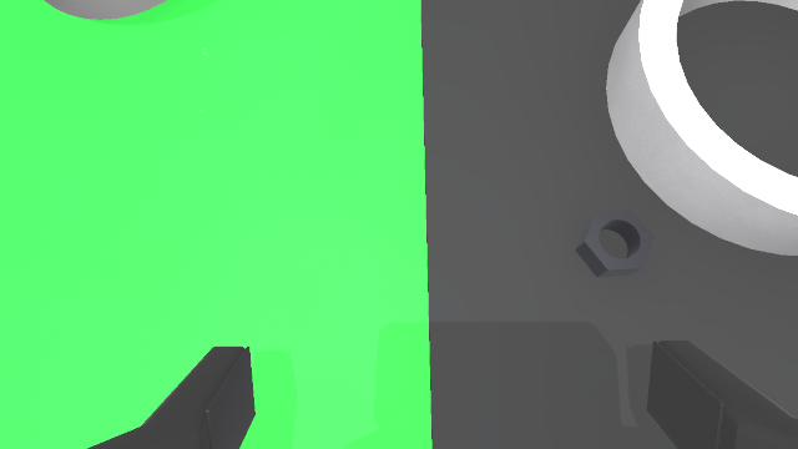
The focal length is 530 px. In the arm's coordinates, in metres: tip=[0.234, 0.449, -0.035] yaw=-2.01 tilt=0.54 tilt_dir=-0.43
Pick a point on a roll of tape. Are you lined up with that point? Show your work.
Roll of tape: pixel (691, 140)
Spot straight below the gripper: (444, 381)
Offset right in the picture: about 0.060 m
Offset up in the picture: about 0.055 m
Picture right, in the arm's axes = (cos(yaw), sin(yaw)) = (cos(-2.01), sin(-2.01)) = (-0.425, -0.905)
Picture up, in the arm's axes = (-sin(yaw), cos(yaw)) = (0.905, -0.425)
Move = offset right * picture right + offset up * picture up = 0.060 * (-0.425, -0.905) + 0.055 * (0.905, -0.425) = (0.024, -0.078) m
Target = tip + move = (0.234, 0.449) + (0.024, -0.078) = (0.258, 0.371) m
Distance to move = sqrt(0.024^2 + (-0.078)^2) = 0.082 m
Lined up (within 0.02 m)? 0.082 >= 0.02, so no
